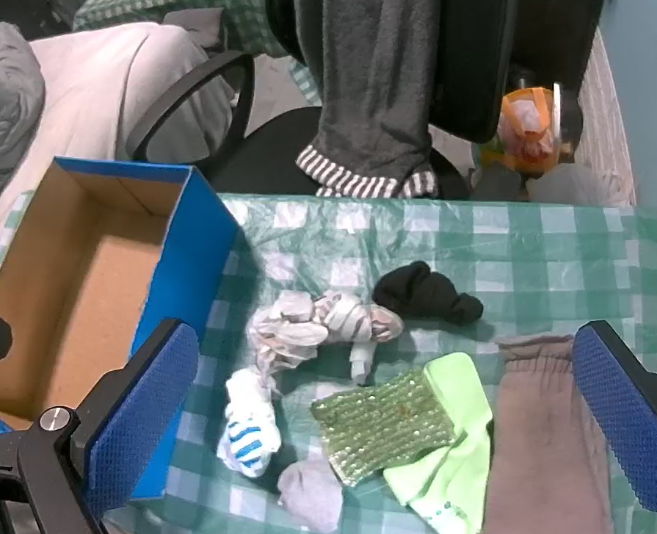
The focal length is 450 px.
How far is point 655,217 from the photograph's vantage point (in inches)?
15.13

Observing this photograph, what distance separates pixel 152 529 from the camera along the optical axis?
38.1 centimetres

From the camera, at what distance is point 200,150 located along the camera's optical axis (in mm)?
1395

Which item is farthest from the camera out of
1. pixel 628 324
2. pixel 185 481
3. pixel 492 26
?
pixel 492 26

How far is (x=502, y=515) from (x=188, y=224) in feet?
1.206

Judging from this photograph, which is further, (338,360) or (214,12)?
(214,12)

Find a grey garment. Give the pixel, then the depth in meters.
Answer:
(368, 15), 0.590 meters

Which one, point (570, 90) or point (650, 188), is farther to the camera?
point (570, 90)

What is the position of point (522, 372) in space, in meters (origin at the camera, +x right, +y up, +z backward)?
(0.149, -0.088, -0.328)

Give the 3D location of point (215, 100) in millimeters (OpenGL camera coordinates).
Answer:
(-390, 540, -1414)

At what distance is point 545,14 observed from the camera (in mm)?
889

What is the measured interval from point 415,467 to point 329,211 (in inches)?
10.69

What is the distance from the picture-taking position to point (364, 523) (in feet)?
1.146

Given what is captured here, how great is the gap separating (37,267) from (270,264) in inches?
11.62

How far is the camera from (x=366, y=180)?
2.400 feet

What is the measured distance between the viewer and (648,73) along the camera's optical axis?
0.594 metres

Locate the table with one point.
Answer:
(624, 252)

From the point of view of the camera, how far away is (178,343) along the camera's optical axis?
0.351 ft

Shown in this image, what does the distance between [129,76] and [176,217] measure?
0.968m
